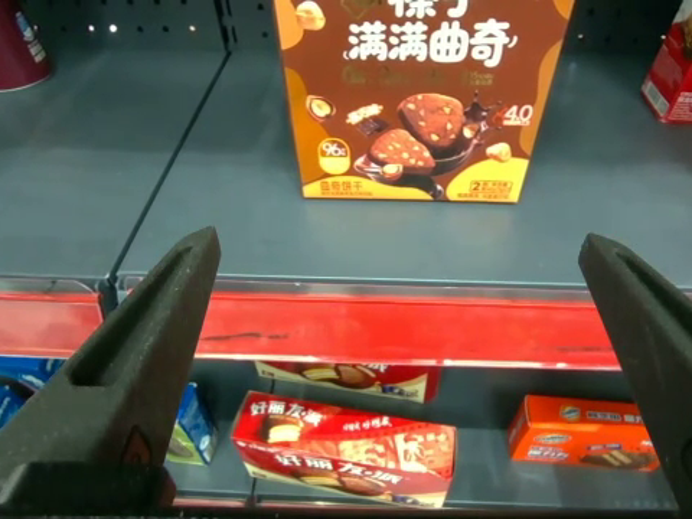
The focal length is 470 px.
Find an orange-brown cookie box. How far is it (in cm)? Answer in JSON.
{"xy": [358, 453], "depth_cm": 50.8}
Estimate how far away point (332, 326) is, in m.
0.261
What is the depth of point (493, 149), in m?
0.268
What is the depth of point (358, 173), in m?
0.287
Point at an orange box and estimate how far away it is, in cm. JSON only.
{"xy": [568, 431], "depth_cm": 54.1}
